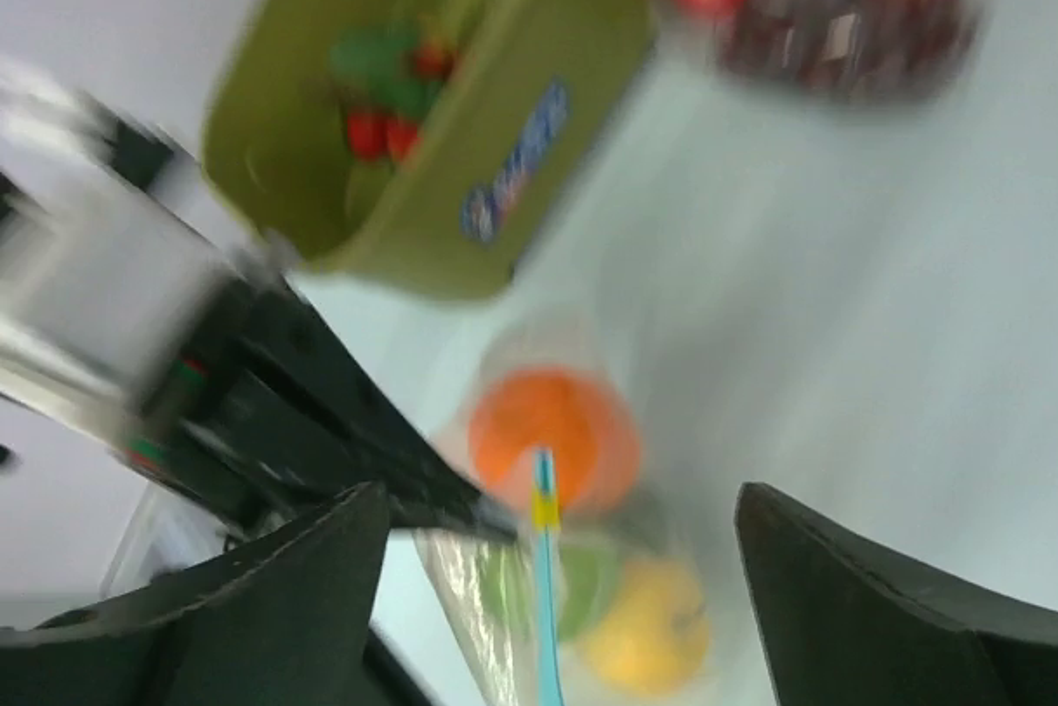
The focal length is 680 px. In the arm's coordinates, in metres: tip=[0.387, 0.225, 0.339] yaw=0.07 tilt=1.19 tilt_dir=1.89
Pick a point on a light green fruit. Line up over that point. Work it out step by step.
Light green fruit: pixel (588, 562)
Spot straight below the gripper: (829, 550)
Error right in the image ≈ -0.104 m
Error up in the image ≈ -0.008 m
Image right, in the arm's axes = (cos(yaw), sin(yaw)) = (cos(0.07), sin(0.07)) = (0.998, 0.070)
Image up, in the arm's axes = (-sin(yaw), cos(yaw)) = (-0.070, 0.998)
Move = error right × image right + error up × image up = -0.104 × (0.998, 0.070) + (-0.008) × (-0.070, 0.998) = (-0.103, -0.015) m
New position = tip + move = (0.387, 0.225) + (-0.103, -0.015) = (0.284, 0.210) m
Distance to move = √((-0.103)² + (-0.015)²) = 0.104 m
Already lined up (within 0.02 m)? 0.104 ≥ 0.02, so no
